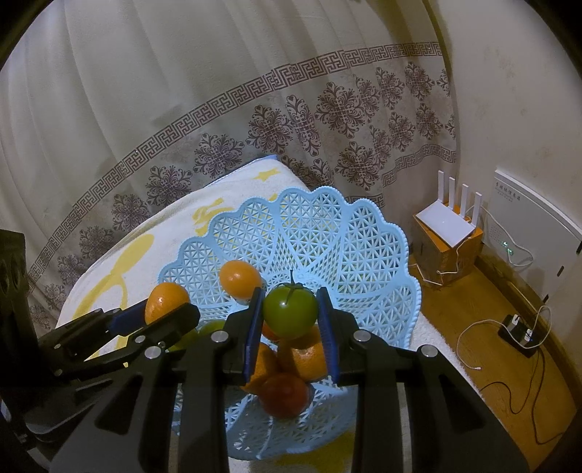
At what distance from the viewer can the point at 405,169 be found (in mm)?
711

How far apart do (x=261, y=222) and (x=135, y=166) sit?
1.538ft

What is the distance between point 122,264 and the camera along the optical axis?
16.02 inches

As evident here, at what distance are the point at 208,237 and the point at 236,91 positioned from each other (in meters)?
0.42

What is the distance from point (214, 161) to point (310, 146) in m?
0.25

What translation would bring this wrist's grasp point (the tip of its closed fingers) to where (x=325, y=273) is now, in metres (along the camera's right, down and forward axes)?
(0.031, -0.006, 0.066)

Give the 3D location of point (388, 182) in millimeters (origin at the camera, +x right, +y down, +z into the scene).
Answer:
(337, -186, 683)

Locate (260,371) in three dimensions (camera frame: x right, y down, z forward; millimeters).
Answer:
(-17, 82, 119)

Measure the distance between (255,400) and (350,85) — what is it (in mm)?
567

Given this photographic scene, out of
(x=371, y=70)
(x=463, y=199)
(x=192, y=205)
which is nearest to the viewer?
(x=192, y=205)

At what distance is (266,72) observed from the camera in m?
0.43

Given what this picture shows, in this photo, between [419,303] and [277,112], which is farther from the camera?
[277,112]

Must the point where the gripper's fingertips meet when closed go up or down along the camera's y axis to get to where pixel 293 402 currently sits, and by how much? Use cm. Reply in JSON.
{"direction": "down", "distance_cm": 5.2}

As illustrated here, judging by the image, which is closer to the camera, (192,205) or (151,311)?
(151,311)

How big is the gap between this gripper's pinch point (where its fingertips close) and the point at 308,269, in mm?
78

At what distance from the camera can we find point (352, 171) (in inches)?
22.64

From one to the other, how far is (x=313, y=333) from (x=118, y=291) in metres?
0.41

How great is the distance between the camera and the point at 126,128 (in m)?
0.40

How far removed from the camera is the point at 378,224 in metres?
0.15

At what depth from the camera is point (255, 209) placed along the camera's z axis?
0.23 m

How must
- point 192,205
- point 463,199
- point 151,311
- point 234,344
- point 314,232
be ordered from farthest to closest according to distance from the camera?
1. point 463,199
2. point 192,205
3. point 314,232
4. point 151,311
5. point 234,344

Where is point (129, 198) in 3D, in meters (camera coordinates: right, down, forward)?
(-0.451, -0.112, 0.508)

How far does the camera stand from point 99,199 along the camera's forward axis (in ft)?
1.50

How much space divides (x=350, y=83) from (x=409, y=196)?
20.68 inches

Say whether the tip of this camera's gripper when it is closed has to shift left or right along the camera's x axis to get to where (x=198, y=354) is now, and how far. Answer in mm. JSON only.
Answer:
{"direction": "left", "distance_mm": 33}

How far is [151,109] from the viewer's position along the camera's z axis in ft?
1.32

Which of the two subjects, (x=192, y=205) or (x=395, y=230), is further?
(x=192, y=205)
